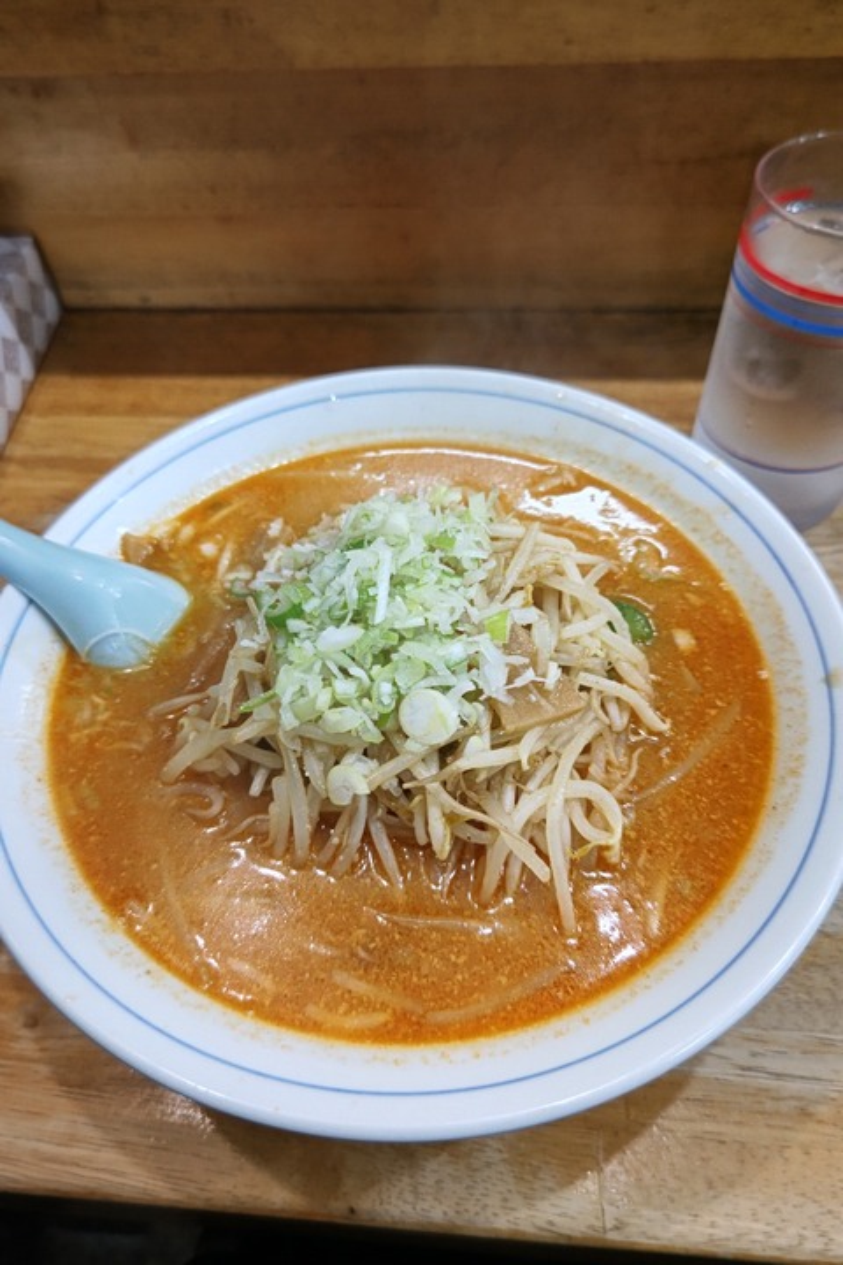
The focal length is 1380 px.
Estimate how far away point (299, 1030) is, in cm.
36.0
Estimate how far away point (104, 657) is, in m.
0.440
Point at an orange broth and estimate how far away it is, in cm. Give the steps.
Pixel: (434, 910)
Opposite edges: (71, 847), (771, 726)
Apparent size = √((771 − 71)² + (847 − 726)²) = 710 px
Actual size ≈ 20.4 cm
Depth = focal length × actual size / apparent size = 1380 × 20.4 / 710 = 39.7 cm
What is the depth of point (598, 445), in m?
0.474
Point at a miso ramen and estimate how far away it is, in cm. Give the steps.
Pixel: (418, 745)
Opposite edges: (60, 809), (766, 687)
Apparent size = √((766 − 60)² + (809 − 687)²) = 716 px
Actual size ≈ 20.8 cm
Depth = focal length × actual size / apparent size = 1380 × 20.8 / 716 = 40.1 cm
